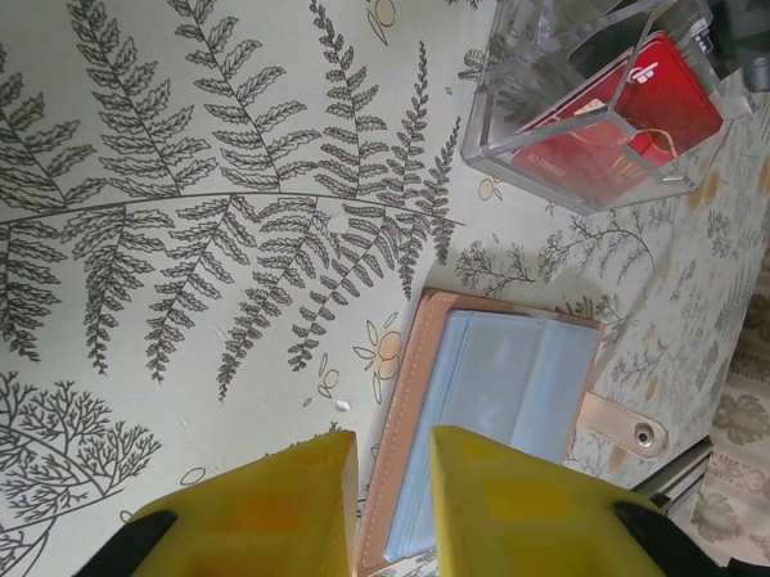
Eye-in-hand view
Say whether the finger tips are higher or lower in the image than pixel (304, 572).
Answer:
higher
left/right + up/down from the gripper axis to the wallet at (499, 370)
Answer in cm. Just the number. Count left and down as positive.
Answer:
[-4.4, 5.2]
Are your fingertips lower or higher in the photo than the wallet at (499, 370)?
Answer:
lower
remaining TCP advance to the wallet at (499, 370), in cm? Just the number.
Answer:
9.3
